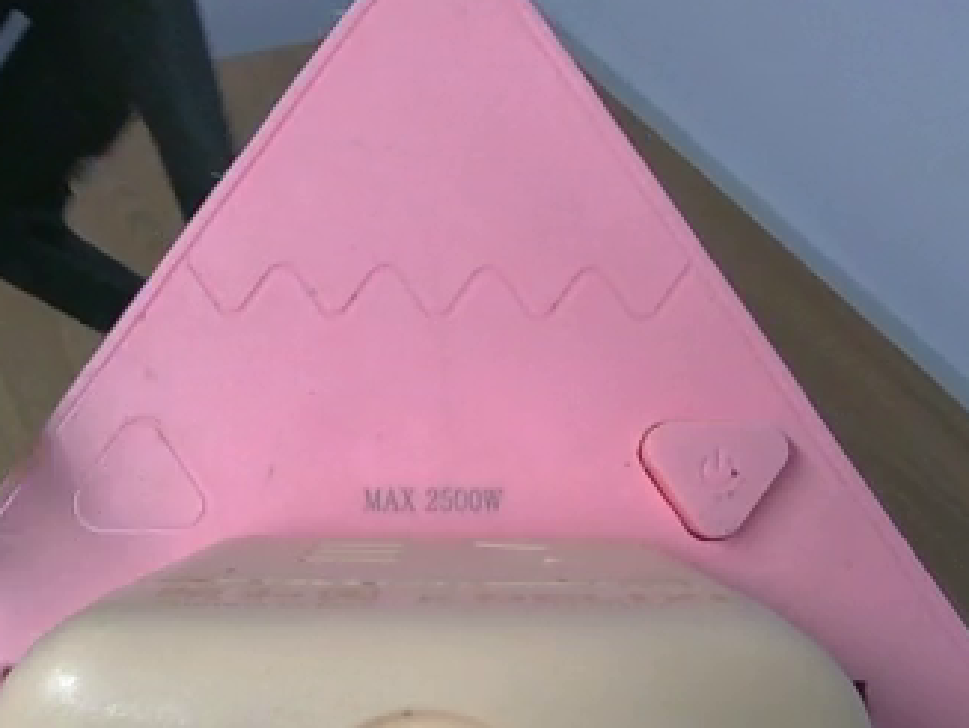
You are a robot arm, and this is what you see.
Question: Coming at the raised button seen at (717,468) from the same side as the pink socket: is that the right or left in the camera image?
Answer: Left.

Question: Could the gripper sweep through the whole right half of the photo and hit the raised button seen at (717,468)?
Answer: Yes.

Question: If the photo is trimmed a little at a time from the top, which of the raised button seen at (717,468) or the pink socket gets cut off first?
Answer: The pink socket.

